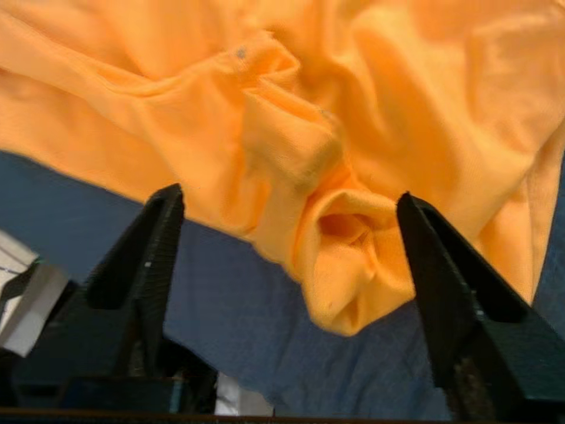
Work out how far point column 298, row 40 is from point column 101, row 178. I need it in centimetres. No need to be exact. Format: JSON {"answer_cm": 13}
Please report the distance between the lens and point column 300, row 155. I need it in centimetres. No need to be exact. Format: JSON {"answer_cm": 13}
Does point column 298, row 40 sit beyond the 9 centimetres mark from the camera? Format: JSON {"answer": true}
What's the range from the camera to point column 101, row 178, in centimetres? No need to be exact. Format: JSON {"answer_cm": 21}
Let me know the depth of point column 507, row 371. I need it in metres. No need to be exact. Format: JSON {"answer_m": 0.07}
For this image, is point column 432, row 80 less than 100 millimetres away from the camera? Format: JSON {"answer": false}
